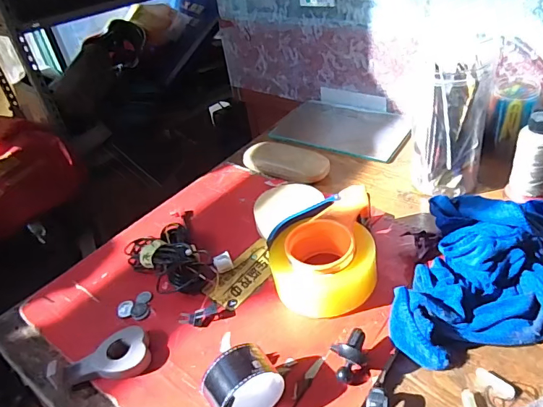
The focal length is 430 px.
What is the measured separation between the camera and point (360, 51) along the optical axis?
31.11 inches

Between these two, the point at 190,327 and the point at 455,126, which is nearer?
the point at 190,327

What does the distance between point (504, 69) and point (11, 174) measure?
3.710 ft

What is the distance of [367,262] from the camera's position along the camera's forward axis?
1.552ft

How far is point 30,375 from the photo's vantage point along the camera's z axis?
0.497m

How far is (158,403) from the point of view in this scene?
0.430 m

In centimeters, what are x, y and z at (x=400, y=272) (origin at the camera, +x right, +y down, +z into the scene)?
(15.5, 8.2, 50.6)

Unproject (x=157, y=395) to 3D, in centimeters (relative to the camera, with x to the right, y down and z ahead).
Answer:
(-10.9, 18.7, 43.7)

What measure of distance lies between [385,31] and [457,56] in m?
0.137

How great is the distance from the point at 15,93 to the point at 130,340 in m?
1.262

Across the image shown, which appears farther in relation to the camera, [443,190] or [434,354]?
[443,190]

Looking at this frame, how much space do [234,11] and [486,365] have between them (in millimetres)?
833

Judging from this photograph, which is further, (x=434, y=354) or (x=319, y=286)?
(x=319, y=286)

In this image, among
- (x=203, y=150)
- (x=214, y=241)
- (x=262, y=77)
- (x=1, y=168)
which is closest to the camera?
(x=214, y=241)

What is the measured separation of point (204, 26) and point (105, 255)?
1282 millimetres

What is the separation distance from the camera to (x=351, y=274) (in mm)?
467

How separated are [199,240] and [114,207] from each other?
901 mm

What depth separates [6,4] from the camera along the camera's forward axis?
1.090 meters

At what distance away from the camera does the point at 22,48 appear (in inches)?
44.84

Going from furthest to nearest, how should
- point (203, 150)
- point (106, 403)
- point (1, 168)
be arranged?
1. point (203, 150)
2. point (1, 168)
3. point (106, 403)

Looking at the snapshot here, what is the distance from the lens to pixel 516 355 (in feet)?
1.365

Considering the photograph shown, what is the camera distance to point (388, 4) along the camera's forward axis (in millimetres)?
711

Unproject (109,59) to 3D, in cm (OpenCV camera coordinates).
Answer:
(-54.9, -49.3, 149.2)
